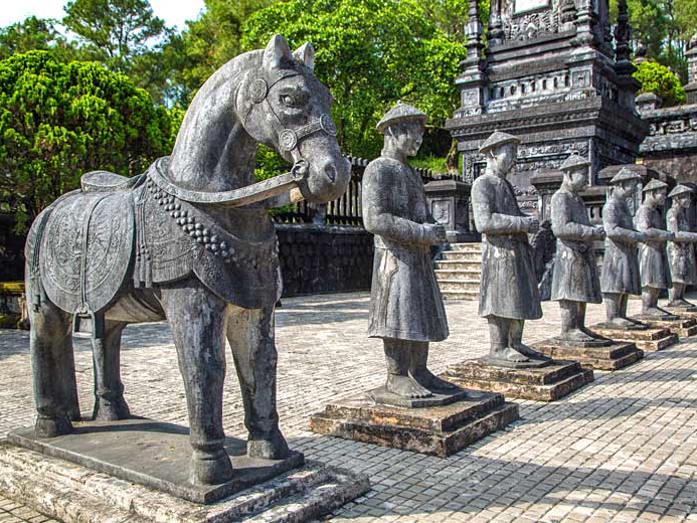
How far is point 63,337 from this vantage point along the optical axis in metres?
4.23

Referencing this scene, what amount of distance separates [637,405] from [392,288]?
263cm

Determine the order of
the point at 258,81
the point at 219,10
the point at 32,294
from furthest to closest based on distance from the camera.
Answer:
the point at 219,10 > the point at 32,294 > the point at 258,81

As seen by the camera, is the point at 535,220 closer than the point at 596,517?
No

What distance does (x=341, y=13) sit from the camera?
24.2 meters

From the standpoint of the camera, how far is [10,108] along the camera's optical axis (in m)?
11.2

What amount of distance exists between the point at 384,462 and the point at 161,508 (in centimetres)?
180

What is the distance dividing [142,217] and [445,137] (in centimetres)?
3299

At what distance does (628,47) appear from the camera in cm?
1930

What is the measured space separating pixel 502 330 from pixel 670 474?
8.20ft

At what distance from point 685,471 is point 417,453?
5.67 ft

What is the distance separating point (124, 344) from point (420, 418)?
6.20 m

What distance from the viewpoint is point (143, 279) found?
3.48 metres

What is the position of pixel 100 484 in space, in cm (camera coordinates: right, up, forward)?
(-127, -114, 349)

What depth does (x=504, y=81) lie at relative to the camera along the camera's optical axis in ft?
63.7

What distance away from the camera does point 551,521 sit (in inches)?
140

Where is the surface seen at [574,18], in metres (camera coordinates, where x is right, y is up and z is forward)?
(6.04, 6.48, 18.06)

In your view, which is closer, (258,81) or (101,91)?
(258,81)

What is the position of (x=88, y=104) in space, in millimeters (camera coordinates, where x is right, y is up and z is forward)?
(-4341, 2624, 11391)

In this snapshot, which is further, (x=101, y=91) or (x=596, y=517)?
(x=101, y=91)

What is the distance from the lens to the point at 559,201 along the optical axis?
774 cm

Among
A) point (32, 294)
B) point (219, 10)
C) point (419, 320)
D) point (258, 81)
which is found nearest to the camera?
point (258, 81)

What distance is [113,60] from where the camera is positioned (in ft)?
97.1
